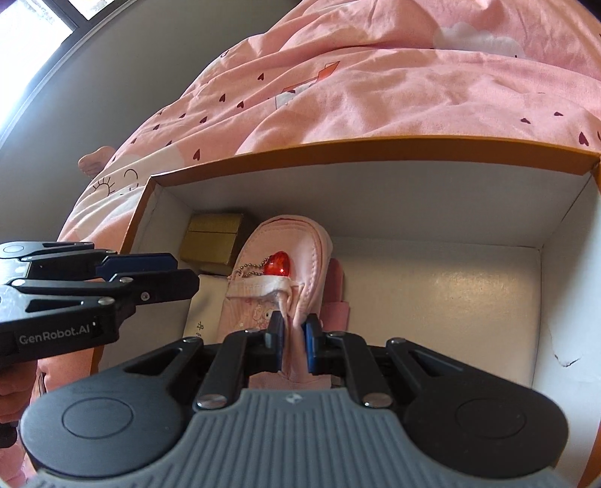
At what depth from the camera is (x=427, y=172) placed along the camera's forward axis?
12.7 centimetres

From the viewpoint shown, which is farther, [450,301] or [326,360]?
[450,301]

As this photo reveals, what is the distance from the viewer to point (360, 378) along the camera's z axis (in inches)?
2.57

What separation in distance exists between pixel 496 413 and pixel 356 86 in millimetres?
298

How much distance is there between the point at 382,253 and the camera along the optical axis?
214mm

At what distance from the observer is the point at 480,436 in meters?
0.039

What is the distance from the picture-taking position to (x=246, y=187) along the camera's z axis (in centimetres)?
18.6

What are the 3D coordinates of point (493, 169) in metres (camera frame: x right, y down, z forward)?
(0.096, -0.040, 0.107)

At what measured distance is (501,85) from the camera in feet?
0.659

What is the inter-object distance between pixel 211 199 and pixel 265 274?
9.1cm

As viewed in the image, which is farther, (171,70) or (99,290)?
(171,70)

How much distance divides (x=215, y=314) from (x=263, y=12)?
1762 millimetres

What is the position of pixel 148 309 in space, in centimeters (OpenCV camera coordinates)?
(-12.1, 4.6, 20.5)

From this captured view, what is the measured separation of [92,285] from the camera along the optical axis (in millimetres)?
106

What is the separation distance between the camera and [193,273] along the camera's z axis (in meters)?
0.158

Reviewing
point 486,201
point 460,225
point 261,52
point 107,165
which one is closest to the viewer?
point 486,201

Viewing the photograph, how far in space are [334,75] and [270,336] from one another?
0.294 meters

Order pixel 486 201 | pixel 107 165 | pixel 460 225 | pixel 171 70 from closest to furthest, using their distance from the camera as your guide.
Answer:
pixel 486 201, pixel 460 225, pixel 107 165, pixel 171 70

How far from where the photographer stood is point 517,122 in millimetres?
160

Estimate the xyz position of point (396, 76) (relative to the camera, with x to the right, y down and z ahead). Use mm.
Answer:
(115, -202, 260)

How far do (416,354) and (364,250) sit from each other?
0.146 m

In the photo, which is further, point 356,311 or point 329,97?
point 329,97

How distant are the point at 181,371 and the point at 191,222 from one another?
19.1cm
